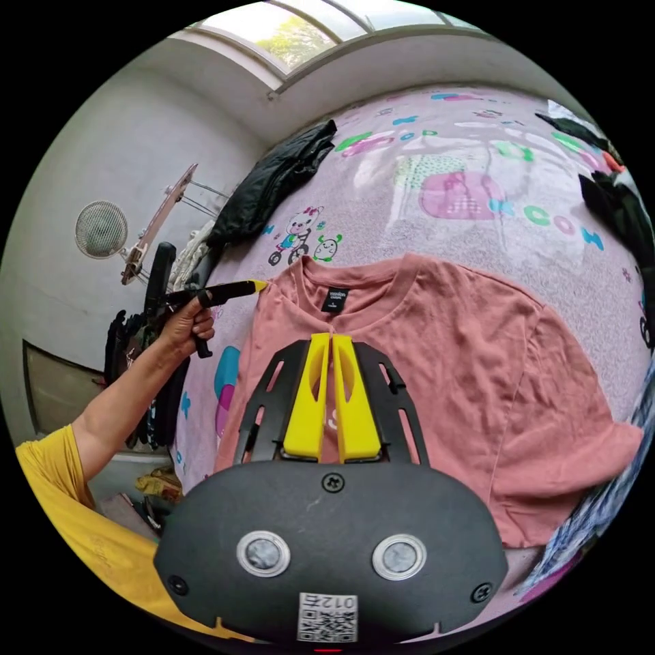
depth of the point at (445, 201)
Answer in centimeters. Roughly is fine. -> 20
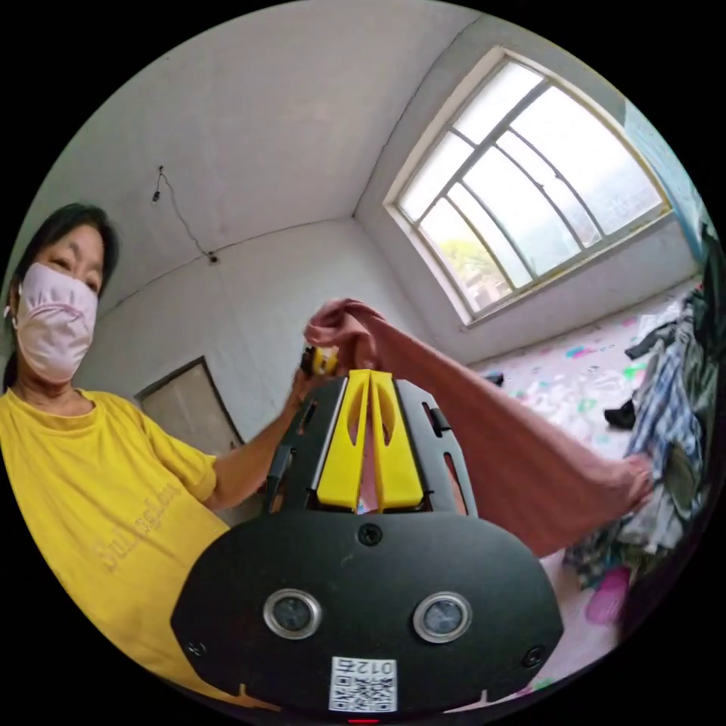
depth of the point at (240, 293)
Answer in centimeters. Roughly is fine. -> 181
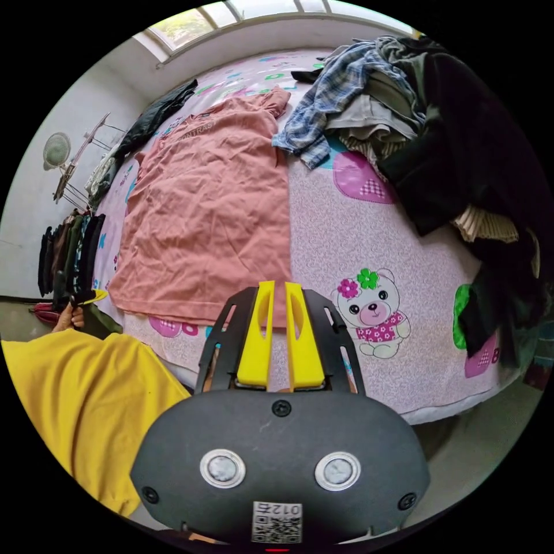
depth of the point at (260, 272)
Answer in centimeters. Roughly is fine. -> 23
